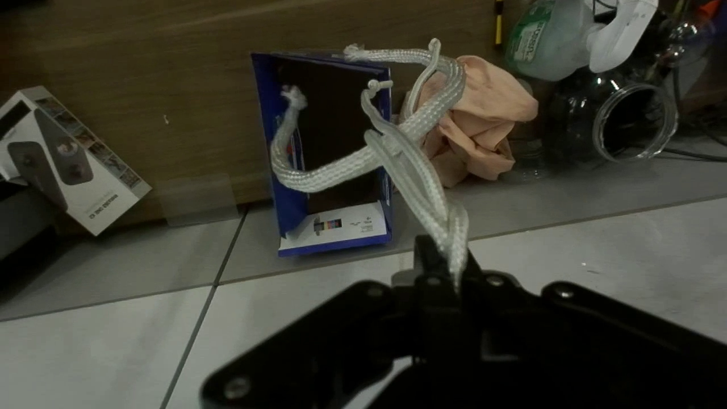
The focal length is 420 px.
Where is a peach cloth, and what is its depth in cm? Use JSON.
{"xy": [466, 144], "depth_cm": 68.7}
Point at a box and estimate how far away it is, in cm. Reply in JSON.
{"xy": [57, 157], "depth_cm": 67.3}
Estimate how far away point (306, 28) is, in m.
0.692
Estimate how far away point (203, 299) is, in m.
0.557
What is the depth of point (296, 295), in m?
0.535
